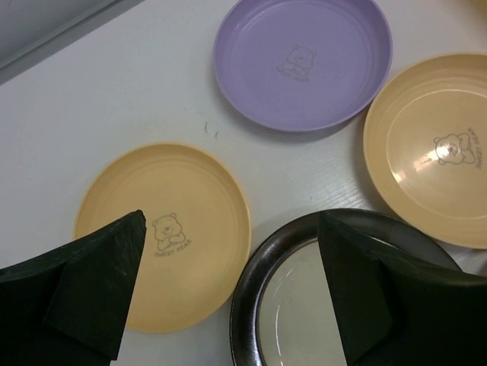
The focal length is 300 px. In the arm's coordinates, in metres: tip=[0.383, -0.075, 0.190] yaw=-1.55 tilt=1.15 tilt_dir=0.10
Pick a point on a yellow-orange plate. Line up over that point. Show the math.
Yellow-orange plate: pixel (424, 133)
Spot straight below the gripper: (265, 242)
Error right in the image ≈ 0.169 m
Error up in the image ≈ 0.113 m
Image right, in the arm's axes = (cos(yaw), sin(yaw)) = (cos(-1.55), sin(-1.55)) = (0.021, -1.000)
Image up, in the arm's axes = (-sin(yaw), cos(yaw)) = (1.000, 0.021)
Move = error right × image right + error up × image up = 0.169 × (0.021, -1.000) + 0.113 × (1.000, 0.021) = (0.117, -0.167) m
Target = tip + move = (0.383, -0.075) + (0.117, -0.167) = (0.500, -0.242) m
Length of the move = √(0.117² + (-0.167)²) = 0.204 m
Already lined up (within 0.02 m)? 0.204 ≥ 0.02, so no
